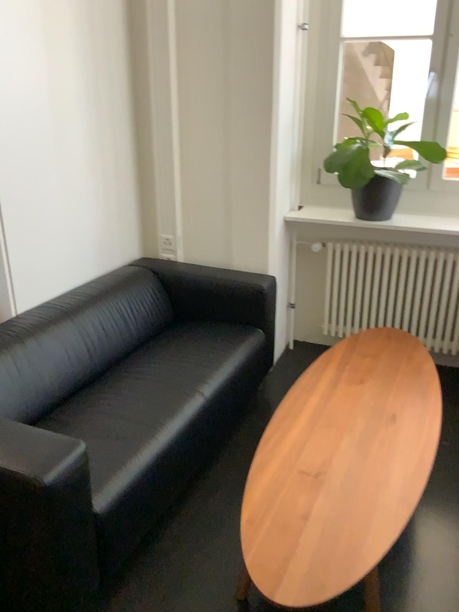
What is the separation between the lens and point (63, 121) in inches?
98.7

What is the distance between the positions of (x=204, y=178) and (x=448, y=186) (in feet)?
4.49

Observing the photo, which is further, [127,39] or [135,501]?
[127,39]

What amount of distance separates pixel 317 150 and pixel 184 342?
1.50m

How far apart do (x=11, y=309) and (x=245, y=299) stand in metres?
1.13

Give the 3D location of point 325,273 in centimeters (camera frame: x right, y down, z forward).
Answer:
(59, -20, 334)

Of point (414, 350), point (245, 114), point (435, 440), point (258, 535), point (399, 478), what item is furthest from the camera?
point (245, 114)

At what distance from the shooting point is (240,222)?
2.98 m

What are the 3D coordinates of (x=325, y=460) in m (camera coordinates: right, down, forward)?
(0.32, 0.52, 1.83)

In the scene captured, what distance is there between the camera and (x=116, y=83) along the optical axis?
2846mm

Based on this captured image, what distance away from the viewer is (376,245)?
3.08m

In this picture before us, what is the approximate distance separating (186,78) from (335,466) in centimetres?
207

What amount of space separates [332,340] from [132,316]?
1.37 m

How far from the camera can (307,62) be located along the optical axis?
3.05m

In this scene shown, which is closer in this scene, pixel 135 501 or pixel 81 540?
pixel 81 540

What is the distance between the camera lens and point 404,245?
302cm

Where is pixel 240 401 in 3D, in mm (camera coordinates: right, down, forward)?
(55, 481, 2749)

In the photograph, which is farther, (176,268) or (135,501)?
(176,268)

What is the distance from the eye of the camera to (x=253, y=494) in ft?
5.57

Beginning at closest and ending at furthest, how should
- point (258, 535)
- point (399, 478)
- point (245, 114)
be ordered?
1. point (258, 535)
2. point (399, 478)
3. point (245, 114)

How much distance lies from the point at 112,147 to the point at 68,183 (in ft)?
1.35

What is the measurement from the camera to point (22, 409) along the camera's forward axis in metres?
2.06

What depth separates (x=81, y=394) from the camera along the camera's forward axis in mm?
2247
